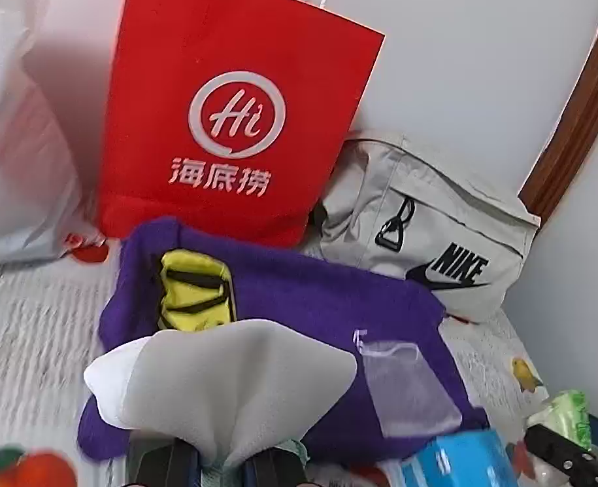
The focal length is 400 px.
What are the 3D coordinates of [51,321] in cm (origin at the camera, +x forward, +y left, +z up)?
(28.0, 20.2, -5.9)

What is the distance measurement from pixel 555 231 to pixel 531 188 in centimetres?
9.3

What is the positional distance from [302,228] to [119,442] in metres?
0.307

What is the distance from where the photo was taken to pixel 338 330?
15.99 inches

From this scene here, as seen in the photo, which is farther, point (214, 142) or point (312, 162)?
point (312, 162)

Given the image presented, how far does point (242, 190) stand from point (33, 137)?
0.673 feet

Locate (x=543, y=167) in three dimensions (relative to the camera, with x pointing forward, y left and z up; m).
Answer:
(0.669, -0.479, 0.164)

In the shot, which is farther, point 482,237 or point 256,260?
point 482,237

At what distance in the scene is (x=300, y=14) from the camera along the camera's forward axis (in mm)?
306

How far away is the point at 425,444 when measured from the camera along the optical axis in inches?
11.58

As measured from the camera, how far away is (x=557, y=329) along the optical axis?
0.643 meters

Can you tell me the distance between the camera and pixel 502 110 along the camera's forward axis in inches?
23.06

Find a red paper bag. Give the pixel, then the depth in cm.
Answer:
[225, 122], 34.5 cm

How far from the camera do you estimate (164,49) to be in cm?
28.9

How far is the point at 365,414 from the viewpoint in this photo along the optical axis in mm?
333

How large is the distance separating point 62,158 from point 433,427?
419mm

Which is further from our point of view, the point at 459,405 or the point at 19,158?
the point at 459,405

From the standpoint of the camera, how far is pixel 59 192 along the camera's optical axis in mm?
312
